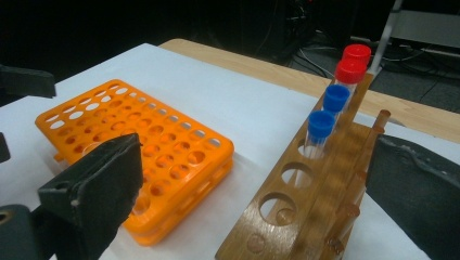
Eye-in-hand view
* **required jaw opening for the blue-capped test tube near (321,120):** 0.5 inches
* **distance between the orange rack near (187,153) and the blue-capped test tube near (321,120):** 5.4 inches
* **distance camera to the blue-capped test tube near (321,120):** 5.9 inches
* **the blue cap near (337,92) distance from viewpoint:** 6.5 inches
